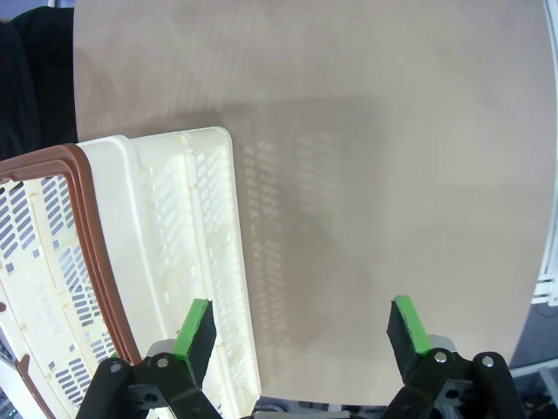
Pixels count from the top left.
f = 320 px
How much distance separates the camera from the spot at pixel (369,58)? I'd estimate 26.7 cm.
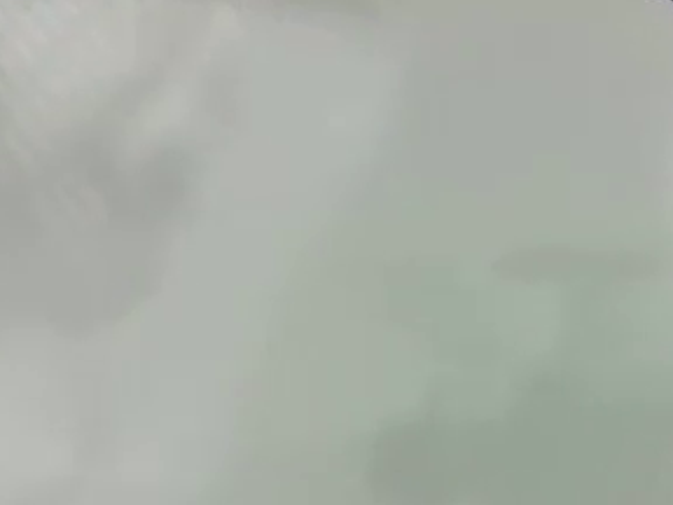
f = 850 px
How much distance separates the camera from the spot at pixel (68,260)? I'd estimate 39.4 cm.
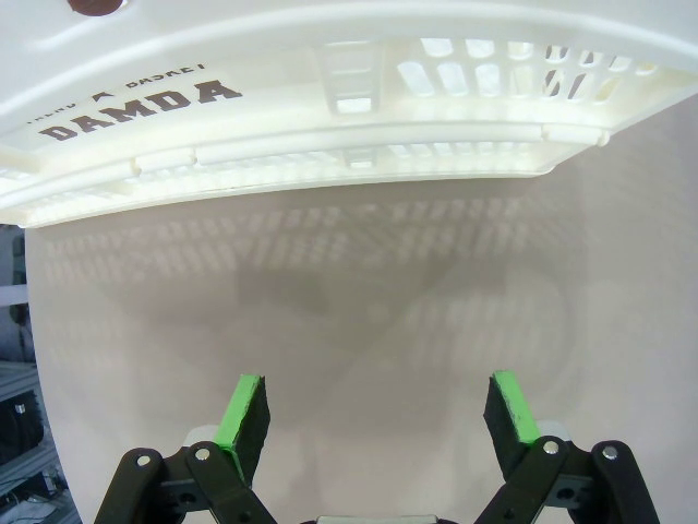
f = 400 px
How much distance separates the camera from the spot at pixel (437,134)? I'd estimate 13.2 cm.
